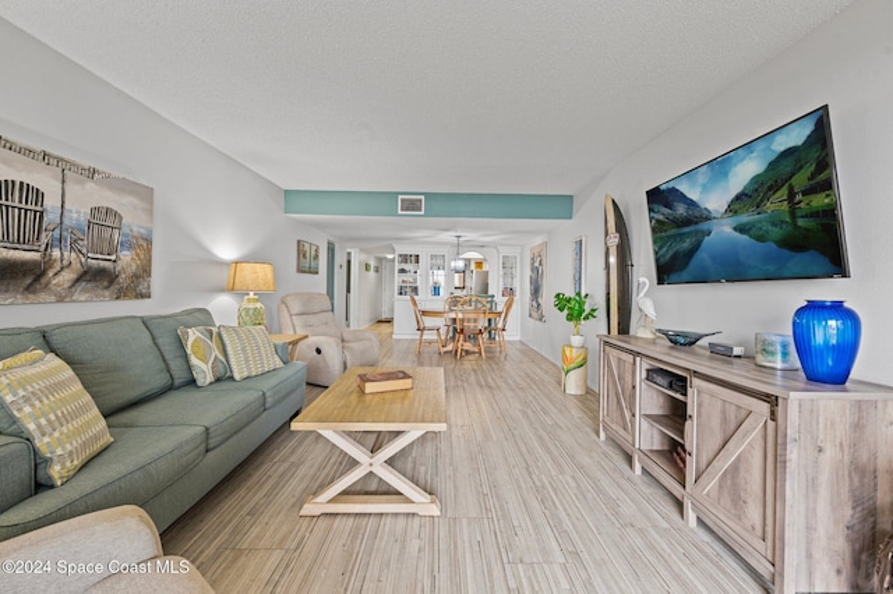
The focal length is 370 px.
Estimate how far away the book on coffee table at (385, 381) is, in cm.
226.2
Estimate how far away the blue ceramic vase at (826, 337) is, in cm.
141.1
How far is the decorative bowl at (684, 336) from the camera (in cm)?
221.6
